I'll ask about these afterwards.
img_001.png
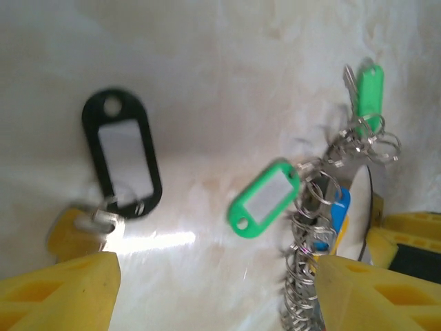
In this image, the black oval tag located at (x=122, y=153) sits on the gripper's left.
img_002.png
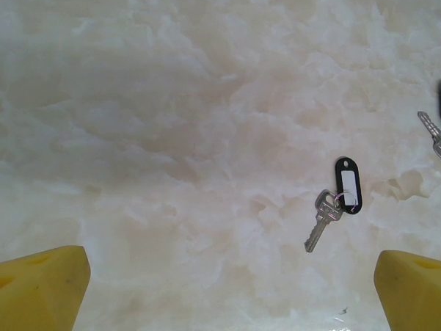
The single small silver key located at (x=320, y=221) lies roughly 163 mm from the fingertips.
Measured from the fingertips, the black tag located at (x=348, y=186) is 185 mm away.
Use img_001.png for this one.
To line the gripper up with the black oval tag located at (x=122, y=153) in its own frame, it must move 33 mm up.
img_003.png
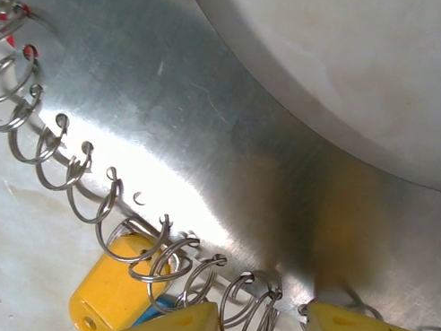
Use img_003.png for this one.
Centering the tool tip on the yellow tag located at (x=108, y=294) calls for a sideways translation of 50 mm to the left.
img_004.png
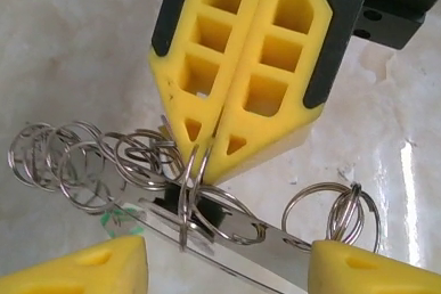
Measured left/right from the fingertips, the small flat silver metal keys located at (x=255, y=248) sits 8 mm to the right.
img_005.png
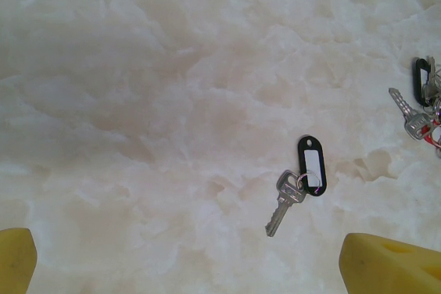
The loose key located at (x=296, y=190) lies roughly 173 mm from the fingertips.
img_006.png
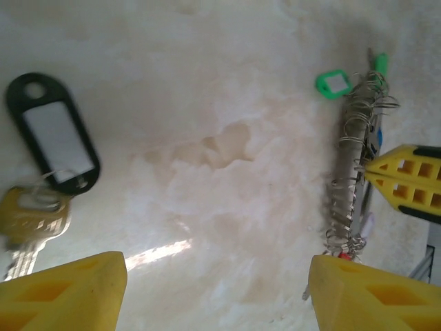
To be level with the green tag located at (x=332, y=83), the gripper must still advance 165 mm.
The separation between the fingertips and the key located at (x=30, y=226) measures 75 mm.
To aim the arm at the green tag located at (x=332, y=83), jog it 95 mm to the right and 37 mm up.
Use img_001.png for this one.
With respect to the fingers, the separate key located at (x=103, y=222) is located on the left.
